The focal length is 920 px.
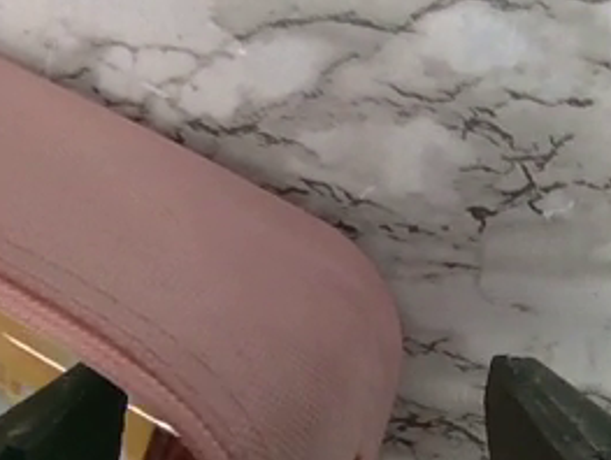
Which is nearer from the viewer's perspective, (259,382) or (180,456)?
(259,382)

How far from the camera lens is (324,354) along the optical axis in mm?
148

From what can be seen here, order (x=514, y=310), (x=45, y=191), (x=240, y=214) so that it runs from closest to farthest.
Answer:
1. (x=45, y=191)
2. (x=240, y=214)
3. (x=514, y=310)

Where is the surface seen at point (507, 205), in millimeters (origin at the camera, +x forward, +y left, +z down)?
(186, -41, -5)

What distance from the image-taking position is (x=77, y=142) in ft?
0.541

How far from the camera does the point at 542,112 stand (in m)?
0.179

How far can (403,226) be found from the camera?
0.193 meters

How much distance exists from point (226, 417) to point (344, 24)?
3.77 inches

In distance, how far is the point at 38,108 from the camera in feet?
0.574

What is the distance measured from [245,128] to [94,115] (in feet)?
0.106

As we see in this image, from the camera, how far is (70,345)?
4.70 inches

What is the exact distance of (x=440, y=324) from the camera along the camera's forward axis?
19.6cm

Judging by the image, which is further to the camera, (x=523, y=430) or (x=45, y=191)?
(x=45, y=191)

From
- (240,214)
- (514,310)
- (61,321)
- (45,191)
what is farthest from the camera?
(514,310)

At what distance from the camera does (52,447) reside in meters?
0.112

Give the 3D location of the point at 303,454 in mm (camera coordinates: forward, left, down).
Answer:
(132, 0, 33)

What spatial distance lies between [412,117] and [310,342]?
0.202ft

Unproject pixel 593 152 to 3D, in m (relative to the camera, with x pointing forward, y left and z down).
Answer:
(0.178, -0.057, -0.015)

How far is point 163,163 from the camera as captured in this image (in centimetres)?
17.3

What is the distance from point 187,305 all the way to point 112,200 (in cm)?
2.6

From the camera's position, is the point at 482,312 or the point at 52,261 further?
the point at 482,312

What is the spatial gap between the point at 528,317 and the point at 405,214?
0.110 feet
